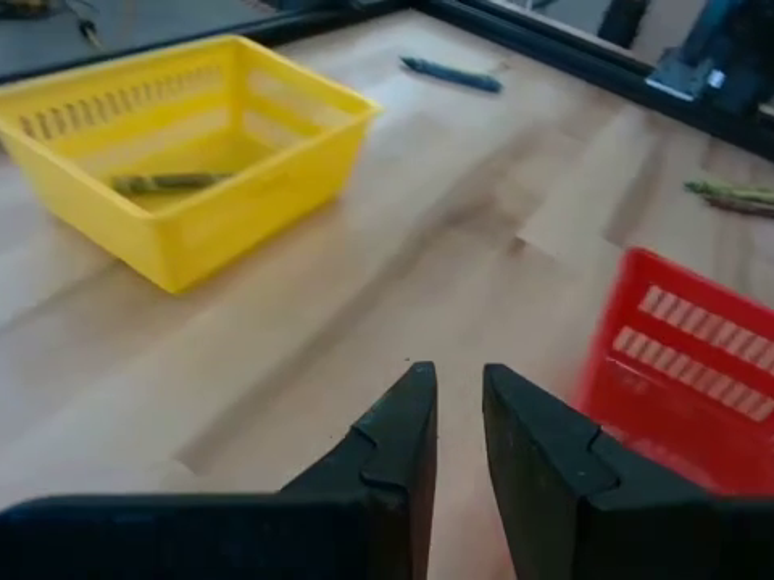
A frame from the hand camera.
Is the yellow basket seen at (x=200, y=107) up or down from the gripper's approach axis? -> up
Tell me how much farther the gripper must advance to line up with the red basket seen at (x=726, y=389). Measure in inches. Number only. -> 4.7
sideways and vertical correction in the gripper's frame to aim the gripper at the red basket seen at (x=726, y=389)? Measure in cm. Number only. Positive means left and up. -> -13.6, -7.0
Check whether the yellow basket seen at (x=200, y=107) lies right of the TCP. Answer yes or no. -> No
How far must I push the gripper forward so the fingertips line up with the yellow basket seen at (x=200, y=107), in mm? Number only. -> 230
